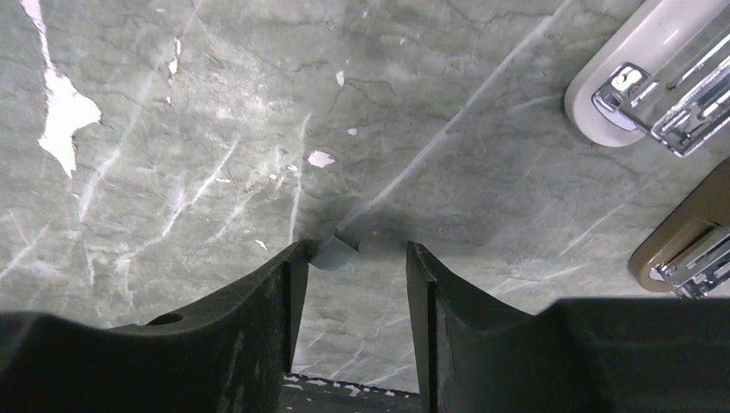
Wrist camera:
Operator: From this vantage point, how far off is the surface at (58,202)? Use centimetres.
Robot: 13.8 centimetres
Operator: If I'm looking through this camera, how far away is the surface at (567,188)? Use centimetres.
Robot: 13.7 centimetres
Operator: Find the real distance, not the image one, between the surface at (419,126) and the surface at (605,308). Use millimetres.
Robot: 95 millimetres
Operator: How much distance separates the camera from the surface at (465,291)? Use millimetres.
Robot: 92 millimetres
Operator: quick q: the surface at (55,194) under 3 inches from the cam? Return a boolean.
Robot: false
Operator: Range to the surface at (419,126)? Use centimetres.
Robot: 12.2 centimetres
